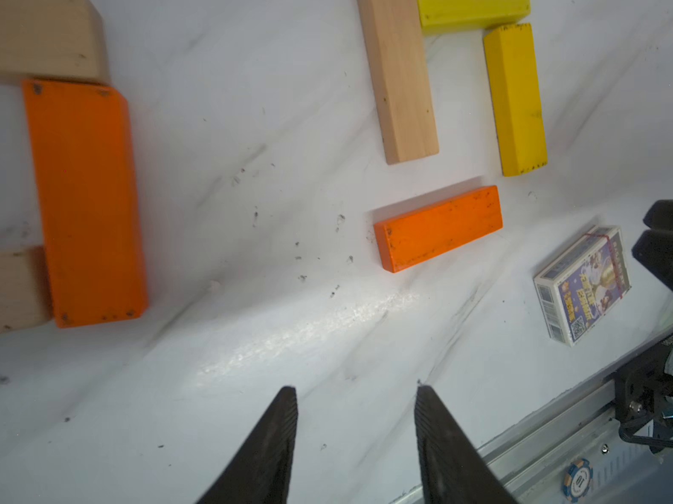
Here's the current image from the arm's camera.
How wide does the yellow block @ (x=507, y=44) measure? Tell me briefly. Probably around 33 mm.
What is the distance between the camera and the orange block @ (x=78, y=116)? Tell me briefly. The orange block @ (x=78, y=116) sits about 111 mm away.
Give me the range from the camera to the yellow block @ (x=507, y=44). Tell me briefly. I'd say 186 mm.
